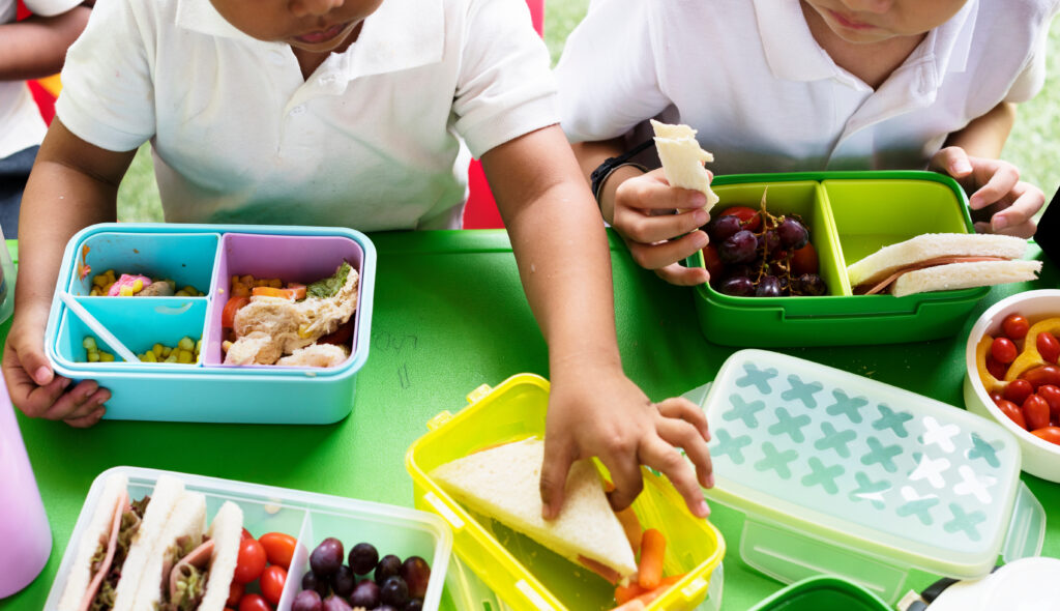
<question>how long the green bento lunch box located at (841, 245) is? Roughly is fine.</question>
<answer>19 centimetres</answer>
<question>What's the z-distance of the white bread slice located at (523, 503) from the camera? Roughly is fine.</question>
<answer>73 centimetres</answer>
